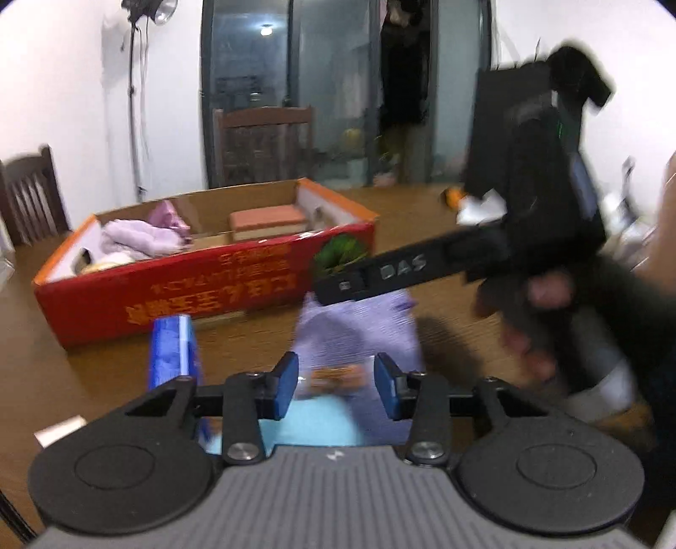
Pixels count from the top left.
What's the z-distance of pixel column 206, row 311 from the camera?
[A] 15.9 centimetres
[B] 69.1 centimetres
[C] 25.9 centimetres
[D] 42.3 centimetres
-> [C] 25.9 centimetres
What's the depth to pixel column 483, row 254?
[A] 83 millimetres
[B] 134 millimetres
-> [B] 134 millimetres
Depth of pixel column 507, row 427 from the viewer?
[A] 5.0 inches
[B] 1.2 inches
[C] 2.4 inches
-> [C] 2.4 inches
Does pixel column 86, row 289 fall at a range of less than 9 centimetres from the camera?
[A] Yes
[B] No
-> [B] No
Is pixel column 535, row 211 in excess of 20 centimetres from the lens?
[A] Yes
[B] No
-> [B] No
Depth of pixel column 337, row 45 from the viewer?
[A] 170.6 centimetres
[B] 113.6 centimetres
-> [A] 170.6 centimetres
